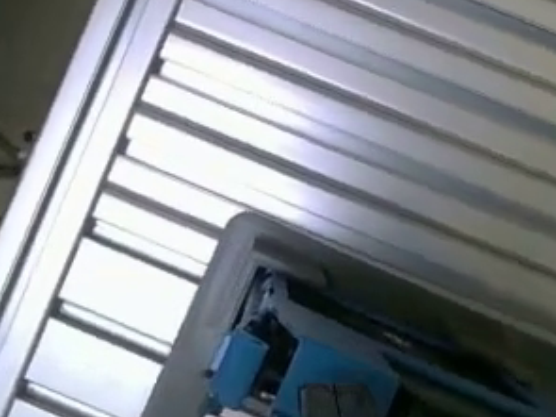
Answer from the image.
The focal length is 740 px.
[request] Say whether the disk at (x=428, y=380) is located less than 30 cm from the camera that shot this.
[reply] Yes
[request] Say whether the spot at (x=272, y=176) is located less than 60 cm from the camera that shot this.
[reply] Yes
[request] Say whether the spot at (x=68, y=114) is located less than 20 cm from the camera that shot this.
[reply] No
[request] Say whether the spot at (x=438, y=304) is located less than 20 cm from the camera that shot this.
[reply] No
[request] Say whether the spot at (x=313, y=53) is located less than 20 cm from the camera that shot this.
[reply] No
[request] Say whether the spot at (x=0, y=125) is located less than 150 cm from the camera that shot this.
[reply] Yes
